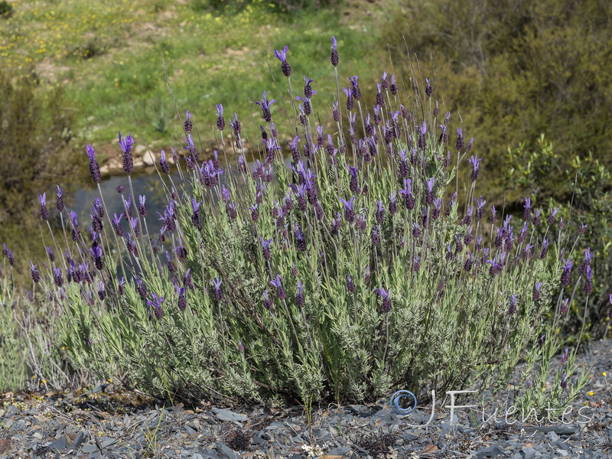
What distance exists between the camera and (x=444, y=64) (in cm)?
884

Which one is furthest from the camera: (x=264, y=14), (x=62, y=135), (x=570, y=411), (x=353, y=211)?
(x=264, y=14)

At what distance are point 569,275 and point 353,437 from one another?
1231 mm

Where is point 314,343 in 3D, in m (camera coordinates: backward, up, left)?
(-2.84, -0.52, -0.04)

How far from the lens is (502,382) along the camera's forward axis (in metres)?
2.99

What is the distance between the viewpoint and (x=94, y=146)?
12.4 meters

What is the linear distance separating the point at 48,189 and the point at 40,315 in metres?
4.75

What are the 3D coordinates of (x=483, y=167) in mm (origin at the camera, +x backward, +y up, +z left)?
(-8312, 840, -2386)

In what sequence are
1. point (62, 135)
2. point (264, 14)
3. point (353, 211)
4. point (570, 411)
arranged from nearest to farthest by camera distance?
point (353, 211)
point (570, 411)
point (62, 135)
point (264, 14)

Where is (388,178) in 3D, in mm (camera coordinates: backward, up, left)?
(-3383, 279, -451)

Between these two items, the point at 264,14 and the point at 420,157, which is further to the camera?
the point at 264,14

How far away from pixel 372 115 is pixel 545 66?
8.33 ft

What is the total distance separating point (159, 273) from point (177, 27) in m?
17.2

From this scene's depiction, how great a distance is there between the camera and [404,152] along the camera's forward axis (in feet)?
9.77

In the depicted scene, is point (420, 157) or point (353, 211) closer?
point (353, 211)

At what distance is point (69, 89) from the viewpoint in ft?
48.4

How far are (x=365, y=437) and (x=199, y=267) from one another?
1.19 m

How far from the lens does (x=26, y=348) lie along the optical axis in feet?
13.0

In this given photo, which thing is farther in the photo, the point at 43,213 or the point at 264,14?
the point at 264,14

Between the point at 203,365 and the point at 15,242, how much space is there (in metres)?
5.81

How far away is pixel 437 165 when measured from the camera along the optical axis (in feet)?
10.6

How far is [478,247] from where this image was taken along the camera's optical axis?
3393mm

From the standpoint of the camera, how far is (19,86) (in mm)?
9516
